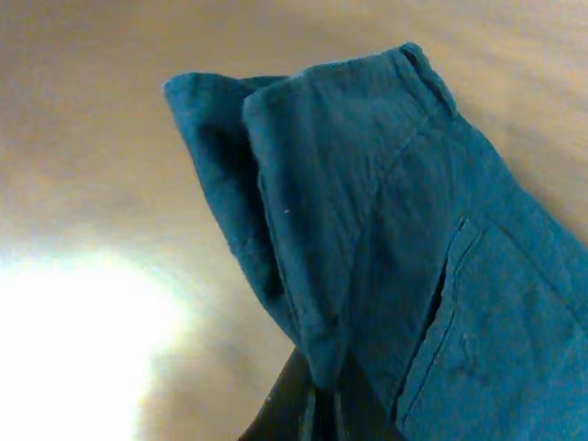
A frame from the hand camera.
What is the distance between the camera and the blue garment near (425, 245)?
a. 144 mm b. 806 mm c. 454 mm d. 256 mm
d
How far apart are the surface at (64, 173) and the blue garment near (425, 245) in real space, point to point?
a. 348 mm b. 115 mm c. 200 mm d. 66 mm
a
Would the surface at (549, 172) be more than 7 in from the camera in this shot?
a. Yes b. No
a
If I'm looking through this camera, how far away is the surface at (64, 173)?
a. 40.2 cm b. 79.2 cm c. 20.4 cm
a
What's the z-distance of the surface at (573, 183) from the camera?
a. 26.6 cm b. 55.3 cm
a
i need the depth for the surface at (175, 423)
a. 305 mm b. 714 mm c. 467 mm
a
